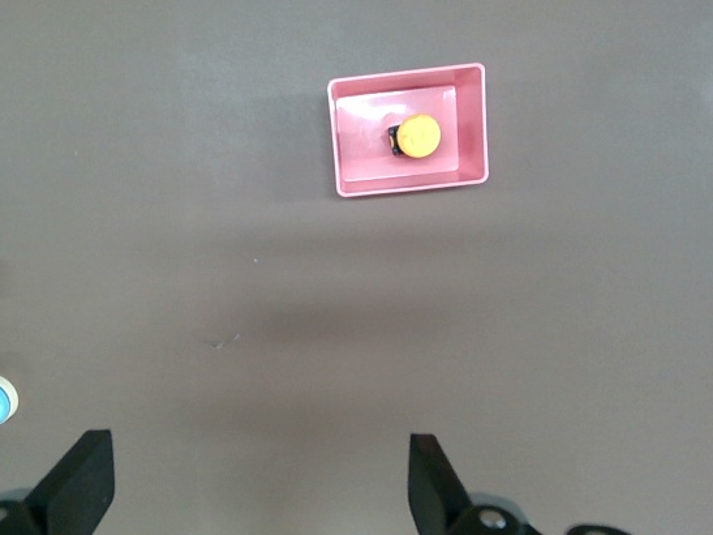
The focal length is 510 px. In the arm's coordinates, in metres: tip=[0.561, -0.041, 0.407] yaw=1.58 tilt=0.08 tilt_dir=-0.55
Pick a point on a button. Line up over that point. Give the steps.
Button: at (419, 137)
Spot straight below the gripper: (301, 248)
Offset right in the picture ≈ 0.110 m
Offset up in the picture ≈ 0.115 m
Picture right, in the arm's axes = (cos(yaw), sin(yaw)) = (cos(1.58), sin(1.58)) = (-0.009, 1.000)
Picture up, in the arm's axes = (-sin(yaw), cos(yaw)) = (-1.000, -0.009)
Move = offset right * picture right + offset up * picture up = 0.110 * (-0.009, 1.000) + 0.115 * (-1.000, -0.009) = (-0.116, 0.109) m
Goal = tip + move = (0.561, -0.041) + (-0.116, 0.109) = (0.445, 0.068) m
Length of the move = sqrt((-0.116)^2 + 0.109^2) = 0.159 m
Lined up before moving (within 0.02 m)? 0.159 >= 0.02, so no
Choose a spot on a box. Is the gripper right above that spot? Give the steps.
Box: at (473, 118)
Spot straight below the gripper: (301, 248)
Offset right in the picture ≈ 0.170 m
Offset up in the picture ≈ 0.135 m
Picture right, in the arm's axes = (cos(yaw), sin(yaw)) = (cos(1.58), sin(1.58)) = (-0.009, 1.000)
Picture up, in the arm's axes = (-sin(yaw), cos(yaw)) = (-1.000, -0.009)
Move = offset right * picture right + offset up * picture up = 0.170 * (-0.009, 1.000) + 0.135 * (-1.000, -0.009) = (-0.137, 0.169) m
Goal = tip + move = (0.561, -0.041) + (-0.137, 0.169) = (0.424, 0.128) m
Length of the move = sqrt((-0.137)^2 + 0.169^2) = 0.218 m
Lined up (within 0.02 m)? 0.218 >= 0.02, so no
